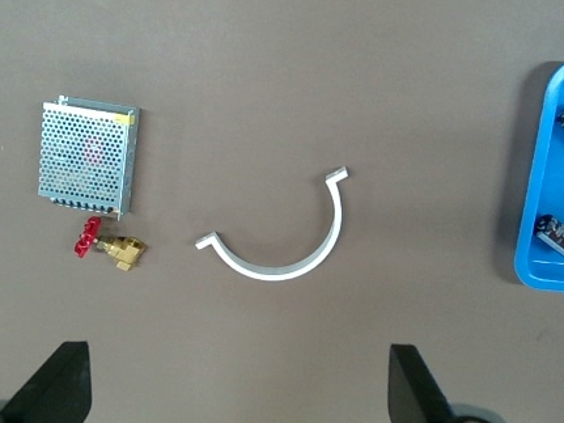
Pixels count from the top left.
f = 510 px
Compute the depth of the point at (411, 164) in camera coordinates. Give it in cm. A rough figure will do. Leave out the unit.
60

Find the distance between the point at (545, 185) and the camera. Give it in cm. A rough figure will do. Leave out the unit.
60

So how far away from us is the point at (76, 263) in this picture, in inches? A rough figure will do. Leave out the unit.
25

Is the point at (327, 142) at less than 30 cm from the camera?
No.

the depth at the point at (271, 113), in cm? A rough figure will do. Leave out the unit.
59

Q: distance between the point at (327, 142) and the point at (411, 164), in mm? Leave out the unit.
102

